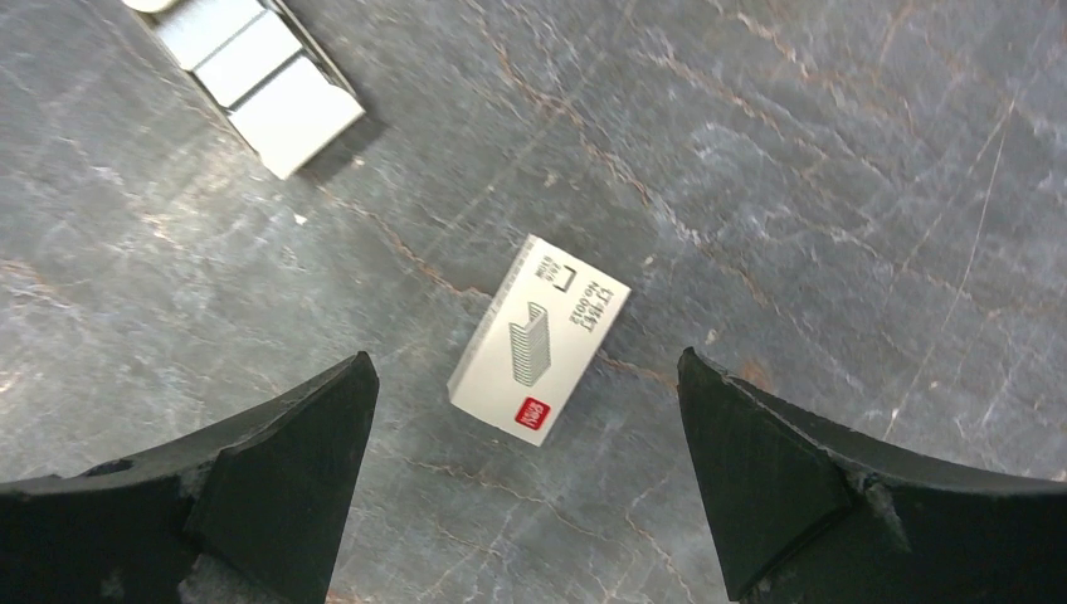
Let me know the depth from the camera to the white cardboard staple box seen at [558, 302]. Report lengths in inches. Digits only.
6.1
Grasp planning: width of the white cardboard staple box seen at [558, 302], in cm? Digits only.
3.3
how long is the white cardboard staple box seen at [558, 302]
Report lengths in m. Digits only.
0.054
